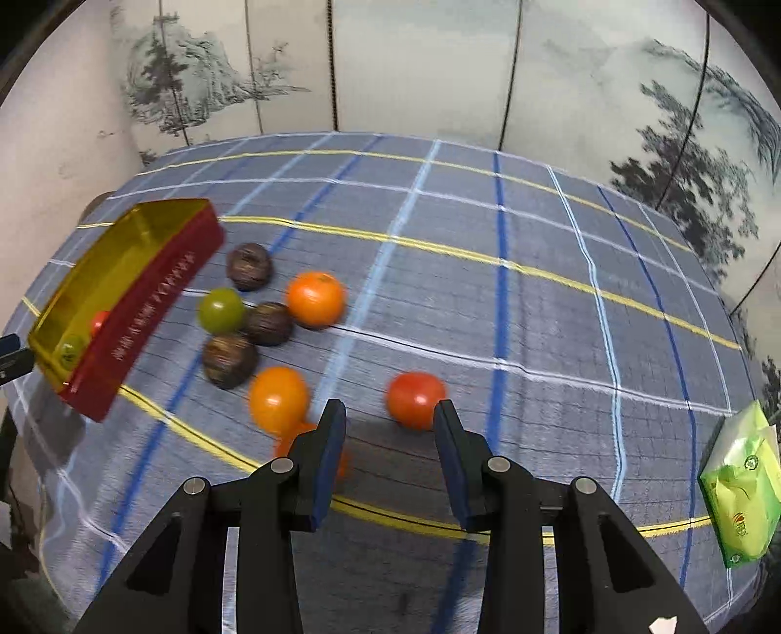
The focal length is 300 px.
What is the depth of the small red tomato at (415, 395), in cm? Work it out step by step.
True span ≈ 3.1 cm
Edge pixels: (401, 424), (426, 373)
Apparent span = √((426 - 401)² + (424 - 373)²) = 57 px
Depth = focal length × true span / apparent span = 300 × 3.1 / 57 = 16.3 cm
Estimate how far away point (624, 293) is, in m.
0.240
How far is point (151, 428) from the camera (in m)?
0.155
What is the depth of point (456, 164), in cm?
39.1
